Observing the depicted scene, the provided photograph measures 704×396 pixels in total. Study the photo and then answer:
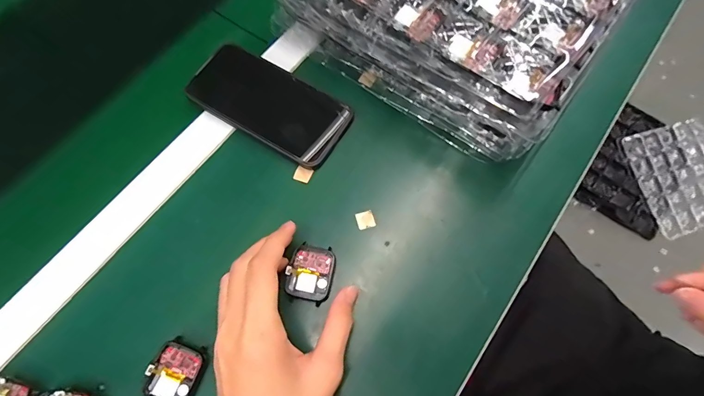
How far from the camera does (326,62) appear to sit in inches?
14.46

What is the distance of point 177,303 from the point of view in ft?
1.04

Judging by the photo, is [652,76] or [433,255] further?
[652,76]

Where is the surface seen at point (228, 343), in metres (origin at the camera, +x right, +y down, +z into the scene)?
(-0.079, 0.093, 0.230)

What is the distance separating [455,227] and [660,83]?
4.434 ft

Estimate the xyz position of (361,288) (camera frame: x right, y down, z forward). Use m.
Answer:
(0.008, 0.077, 0.304)

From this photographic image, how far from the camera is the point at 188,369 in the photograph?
277mm

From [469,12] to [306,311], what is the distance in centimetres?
27.8

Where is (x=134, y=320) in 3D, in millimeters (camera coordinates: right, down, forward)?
(-182, 103, 301)

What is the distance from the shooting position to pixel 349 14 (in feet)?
1.03

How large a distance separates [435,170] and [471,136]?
4.4 cm

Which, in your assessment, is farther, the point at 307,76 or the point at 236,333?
the point at 307,76

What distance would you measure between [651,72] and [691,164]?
1.174 feet

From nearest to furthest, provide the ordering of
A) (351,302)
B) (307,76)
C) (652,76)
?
(351,302)
(307,76)
(652,76)

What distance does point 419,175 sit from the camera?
341mm

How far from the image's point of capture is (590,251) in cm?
105.2

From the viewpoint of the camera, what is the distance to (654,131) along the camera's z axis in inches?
40.92

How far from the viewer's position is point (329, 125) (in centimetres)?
34.9

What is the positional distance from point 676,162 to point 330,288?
4.018 ft

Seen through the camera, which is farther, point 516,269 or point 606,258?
point 606,258

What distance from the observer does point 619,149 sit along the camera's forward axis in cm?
104.5

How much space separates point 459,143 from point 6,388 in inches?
16.59

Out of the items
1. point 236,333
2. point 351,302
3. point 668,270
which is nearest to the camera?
point 236,333
